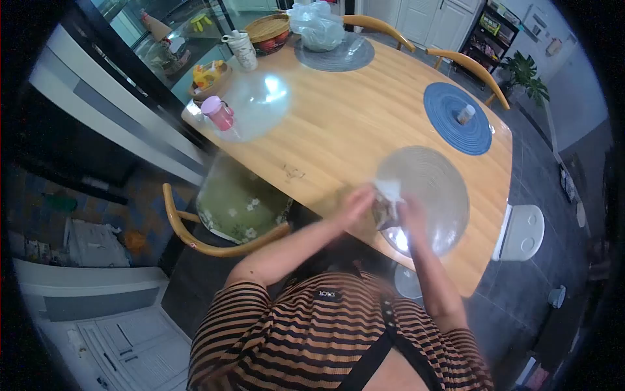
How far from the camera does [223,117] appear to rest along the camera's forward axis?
646 mm

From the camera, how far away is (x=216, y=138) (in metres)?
0.65

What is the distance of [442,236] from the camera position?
0.52 m

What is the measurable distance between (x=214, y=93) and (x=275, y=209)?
0.57 meters

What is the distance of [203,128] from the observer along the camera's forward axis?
25.87 inches

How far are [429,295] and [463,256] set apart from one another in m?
0.29

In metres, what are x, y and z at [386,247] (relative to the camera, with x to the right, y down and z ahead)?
(0.206, 0.142, 0.524)

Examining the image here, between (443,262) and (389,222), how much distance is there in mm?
287

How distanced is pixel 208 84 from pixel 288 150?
47.0cm

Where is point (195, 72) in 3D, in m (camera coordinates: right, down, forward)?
(-0.467, -0.494, 0.583)

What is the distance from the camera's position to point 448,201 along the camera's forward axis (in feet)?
1.72

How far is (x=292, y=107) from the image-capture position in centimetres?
63.6

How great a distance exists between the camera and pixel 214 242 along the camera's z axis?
1134 millimetres

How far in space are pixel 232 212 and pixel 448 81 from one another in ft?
3.81

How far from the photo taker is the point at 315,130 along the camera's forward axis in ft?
1.99

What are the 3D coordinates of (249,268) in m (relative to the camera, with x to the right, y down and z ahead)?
(-0.112, 0.126, 0.326)

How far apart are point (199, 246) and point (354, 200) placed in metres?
0.50

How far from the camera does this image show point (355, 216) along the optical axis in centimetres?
38.0
